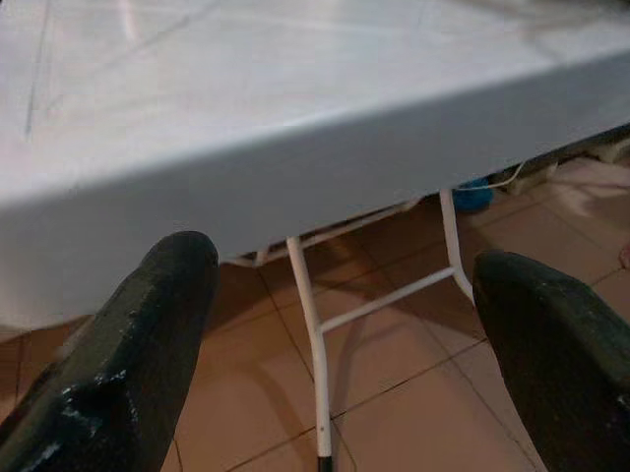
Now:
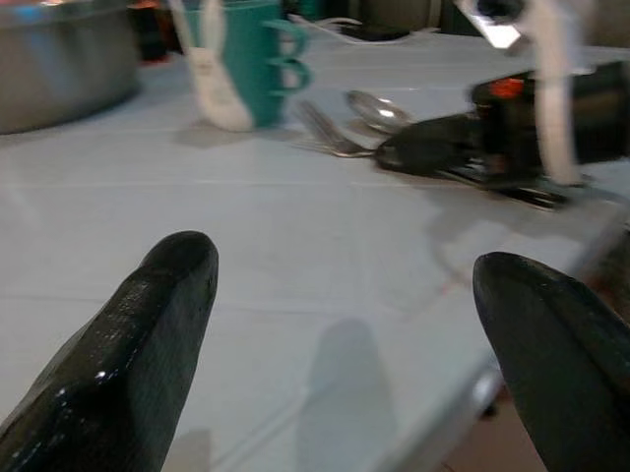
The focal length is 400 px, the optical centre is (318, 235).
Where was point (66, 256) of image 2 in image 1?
out of view
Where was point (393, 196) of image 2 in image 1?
out of view
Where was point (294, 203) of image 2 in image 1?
out of view
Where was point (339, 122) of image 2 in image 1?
out of view
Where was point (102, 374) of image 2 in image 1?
on the gripper
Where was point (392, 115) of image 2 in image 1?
out of view
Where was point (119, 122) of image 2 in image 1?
out of view
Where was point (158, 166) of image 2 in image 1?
out of view
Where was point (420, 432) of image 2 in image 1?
[438, 90]
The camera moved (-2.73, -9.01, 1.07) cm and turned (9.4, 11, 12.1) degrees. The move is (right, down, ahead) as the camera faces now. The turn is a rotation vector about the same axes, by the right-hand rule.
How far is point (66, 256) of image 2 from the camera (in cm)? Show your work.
Same point in image 1: out of view, so can't triangulate
Depth: about 21.3 cm
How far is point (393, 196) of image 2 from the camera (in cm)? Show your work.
Same point in image 1: out of view, so can't triangulate
Depth: about 24.1 cm
